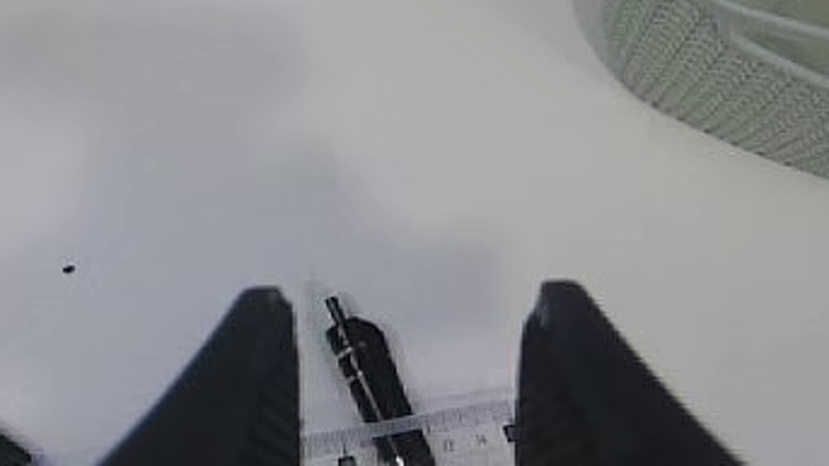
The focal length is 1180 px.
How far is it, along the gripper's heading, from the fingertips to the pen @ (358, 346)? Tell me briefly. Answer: Approximately 190 mm.
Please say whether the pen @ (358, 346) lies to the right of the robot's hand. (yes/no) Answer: No.
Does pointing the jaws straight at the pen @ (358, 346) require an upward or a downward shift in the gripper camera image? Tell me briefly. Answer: Needs to go down.
